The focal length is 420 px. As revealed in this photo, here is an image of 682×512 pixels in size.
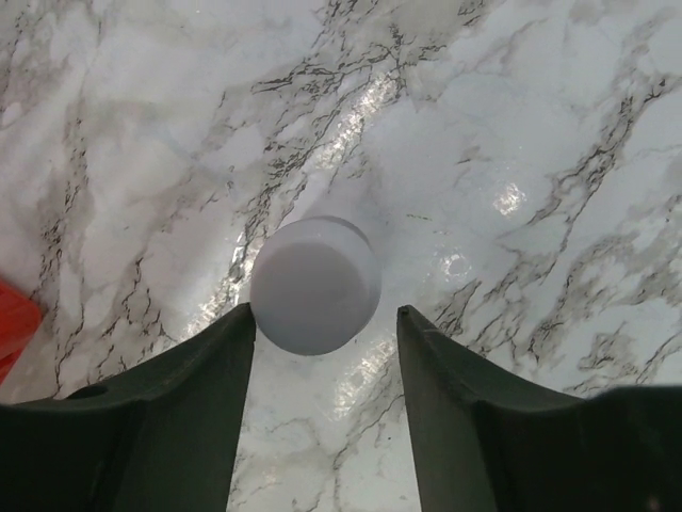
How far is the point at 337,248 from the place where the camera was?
135 mm

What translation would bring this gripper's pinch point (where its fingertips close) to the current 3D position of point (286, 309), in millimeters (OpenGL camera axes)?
(-13, 2, 8)

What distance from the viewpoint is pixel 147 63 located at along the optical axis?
0.206 metres

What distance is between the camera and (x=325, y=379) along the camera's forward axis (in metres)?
0.234

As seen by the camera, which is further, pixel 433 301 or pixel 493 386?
pixel 433 301

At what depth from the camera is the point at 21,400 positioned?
0.230 m

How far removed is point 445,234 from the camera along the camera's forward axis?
223 mm

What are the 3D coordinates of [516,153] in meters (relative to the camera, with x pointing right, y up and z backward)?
(0.090, 0.057, -0.218)

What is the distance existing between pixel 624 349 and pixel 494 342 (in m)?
0.076

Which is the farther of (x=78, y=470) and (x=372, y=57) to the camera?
(x=372, y=57)

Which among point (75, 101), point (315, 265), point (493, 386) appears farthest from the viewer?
point (75, 101)

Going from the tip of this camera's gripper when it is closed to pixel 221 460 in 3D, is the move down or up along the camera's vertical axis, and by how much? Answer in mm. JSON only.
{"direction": "down", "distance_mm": 33}

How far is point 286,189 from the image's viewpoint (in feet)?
0.712

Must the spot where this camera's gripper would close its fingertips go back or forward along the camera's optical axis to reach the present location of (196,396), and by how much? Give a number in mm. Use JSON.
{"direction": "back", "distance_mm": 59}

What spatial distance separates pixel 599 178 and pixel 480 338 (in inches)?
4.21

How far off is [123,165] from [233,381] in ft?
0.488

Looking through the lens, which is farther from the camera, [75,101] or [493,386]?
[75,101]

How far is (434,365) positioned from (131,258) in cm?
18.6

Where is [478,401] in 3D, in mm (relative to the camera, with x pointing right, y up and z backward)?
(21, -22, -66)

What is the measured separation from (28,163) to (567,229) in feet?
0.935

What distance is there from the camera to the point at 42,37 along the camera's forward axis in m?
0.202

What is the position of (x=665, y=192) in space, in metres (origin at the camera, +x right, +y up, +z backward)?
(0.174, 0.037, -0.223)

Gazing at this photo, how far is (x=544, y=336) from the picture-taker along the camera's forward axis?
0.234m

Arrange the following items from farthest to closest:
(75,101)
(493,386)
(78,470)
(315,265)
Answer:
1. (75,101)
2. (315,265)
3. (493,386)
4. (78,470)

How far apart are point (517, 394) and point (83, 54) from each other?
241 mm

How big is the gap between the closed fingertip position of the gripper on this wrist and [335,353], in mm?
89

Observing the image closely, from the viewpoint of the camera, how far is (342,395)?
23.6 centimetres
